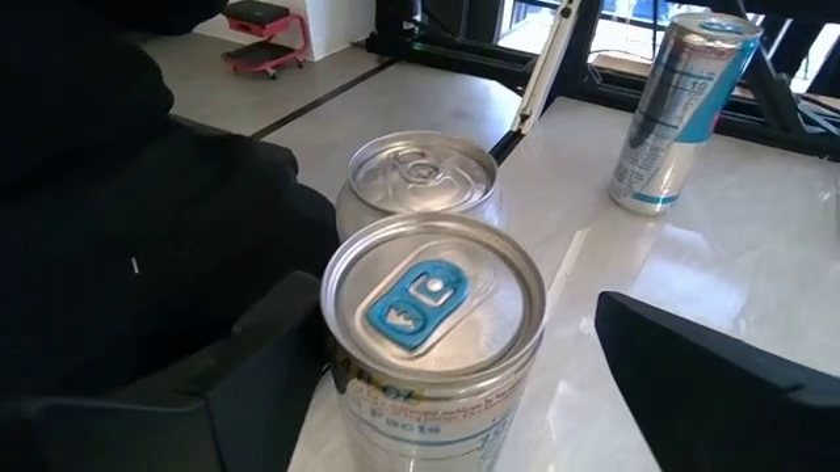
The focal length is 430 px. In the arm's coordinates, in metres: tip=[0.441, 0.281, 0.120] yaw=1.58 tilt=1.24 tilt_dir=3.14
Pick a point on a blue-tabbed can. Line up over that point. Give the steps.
Blue-tabbed can: pixel (433, 344)
Spot straight below the gripper: (467, 309)
Gap right in the image ≈ -0.009 m
Gap up in the image ≈ -0.021 m
Image right, in the arm's axes = (cos(yaw), sin(yaw)) = (cos(1.58), sin(1.58)) = (-0.009, 1.000)
Image up, in the arm's axes = (-sin(yaw), cos(yaw)) = (-1.000, -0.009)
Move = gap right × image right + gap up × image up = -0.009 × (-0.009, 1.000) + (-0.021) × (-1.000, -0.009) = (0.021, -0.009) m
New position = tip + move = (0.441, 0.281) + (0.021, -0.009) = (0.462, 0.272) m
Length of the move = √(0.021² + (-0.009)²) = 0.023 m
Lined up before moving (within 0.02 m)? 0.023 ≥ 0.02, so no
